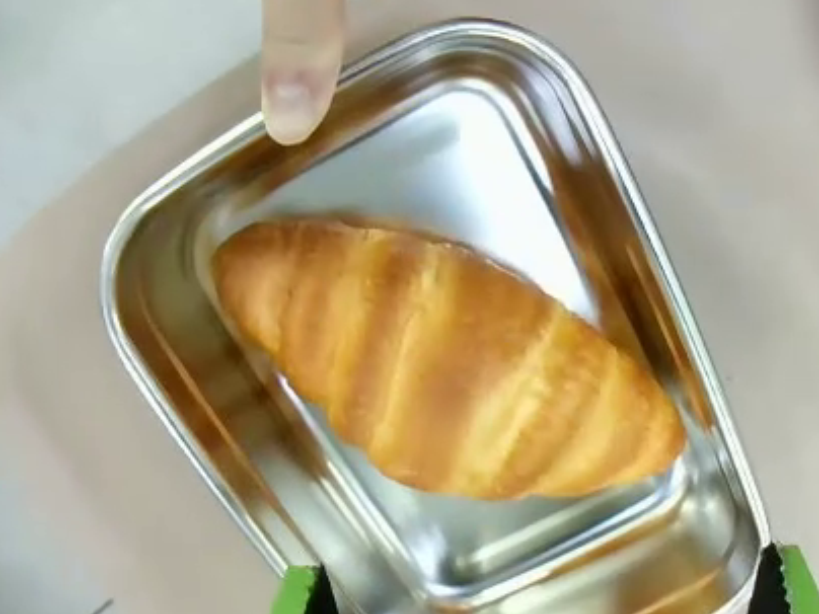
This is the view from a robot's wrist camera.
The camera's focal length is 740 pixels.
Input: From this photo, how wide is the bread (mm)?
Output: Close to 62 mm.
Input: Guess how far the container at (467, 136) is from the lens. Give it in mm.
Output: I'd say 204 mm.
Input: Give an estimate of the overall length of the bread. Give it in mm.
Output: close to 125 mm
